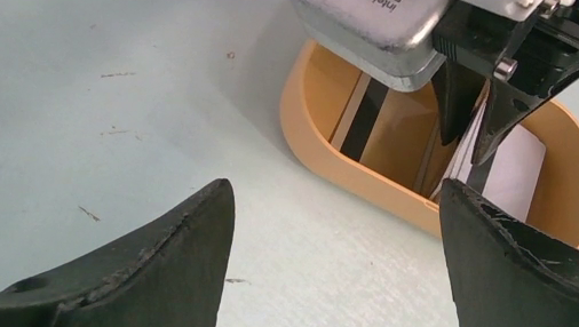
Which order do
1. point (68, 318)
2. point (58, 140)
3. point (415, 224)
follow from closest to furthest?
point (68, 318)
point (58, 140)
point (415, 224)

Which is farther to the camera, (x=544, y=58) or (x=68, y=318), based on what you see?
(x=544, y=58)

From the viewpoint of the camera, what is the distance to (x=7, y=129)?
224 mm

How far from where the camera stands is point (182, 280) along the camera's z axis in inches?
4.09

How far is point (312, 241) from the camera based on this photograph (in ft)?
0.845

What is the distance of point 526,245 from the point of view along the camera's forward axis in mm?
88

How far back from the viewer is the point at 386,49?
10.7cm

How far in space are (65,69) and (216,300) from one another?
158mm

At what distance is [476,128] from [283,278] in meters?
0.125

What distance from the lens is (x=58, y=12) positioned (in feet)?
0.795

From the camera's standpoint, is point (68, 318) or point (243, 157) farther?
point (243, 157)

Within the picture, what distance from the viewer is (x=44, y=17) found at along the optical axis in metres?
0.240

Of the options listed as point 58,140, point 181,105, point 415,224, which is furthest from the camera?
point 415,224

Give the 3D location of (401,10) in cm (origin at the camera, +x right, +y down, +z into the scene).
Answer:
(2.5, -3.4, 10.5)

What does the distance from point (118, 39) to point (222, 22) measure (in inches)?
2.14

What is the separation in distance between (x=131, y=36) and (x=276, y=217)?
0.117 metres

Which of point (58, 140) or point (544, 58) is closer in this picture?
point (544, 58)

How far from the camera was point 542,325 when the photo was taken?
0.233 feet

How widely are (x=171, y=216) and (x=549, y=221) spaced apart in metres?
0.251

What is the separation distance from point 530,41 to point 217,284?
11.5 centimetres

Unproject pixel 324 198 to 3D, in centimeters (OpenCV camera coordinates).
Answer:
(1.9, 1.9, 26.5)

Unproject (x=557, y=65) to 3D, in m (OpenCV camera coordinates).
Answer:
(0.084, -0.030, 0.144)

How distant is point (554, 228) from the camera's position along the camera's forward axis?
279 mm
